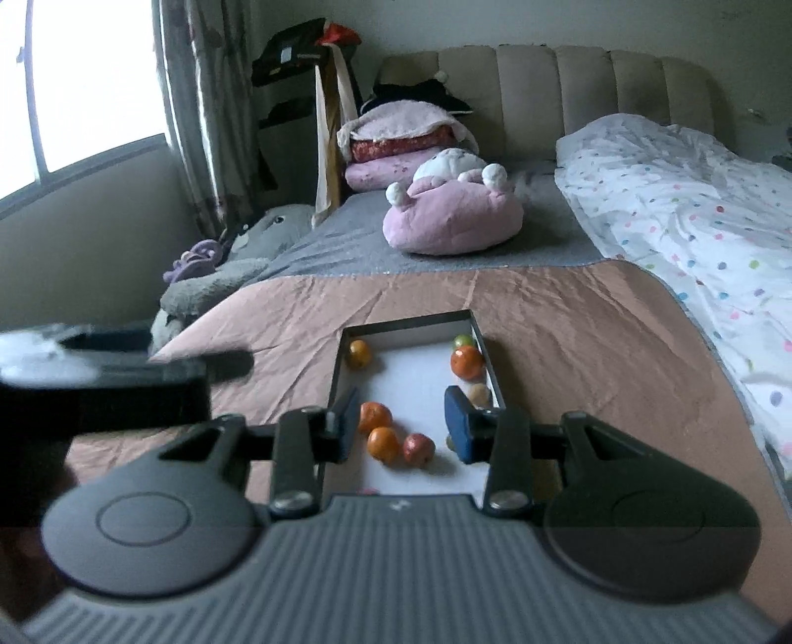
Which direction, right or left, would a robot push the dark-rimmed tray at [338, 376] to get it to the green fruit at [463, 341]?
Right
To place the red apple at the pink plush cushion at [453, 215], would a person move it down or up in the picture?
Up
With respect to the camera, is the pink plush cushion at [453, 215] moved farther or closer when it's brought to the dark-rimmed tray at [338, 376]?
Closer
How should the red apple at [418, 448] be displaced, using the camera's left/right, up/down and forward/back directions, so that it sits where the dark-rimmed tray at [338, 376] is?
Left: 3.7 inches, up: 1.8 inches, forward: 4.5 inches
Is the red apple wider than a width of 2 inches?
No
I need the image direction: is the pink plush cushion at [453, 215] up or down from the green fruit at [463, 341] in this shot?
Up
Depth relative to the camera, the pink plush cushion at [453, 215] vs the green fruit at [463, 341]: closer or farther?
Farther
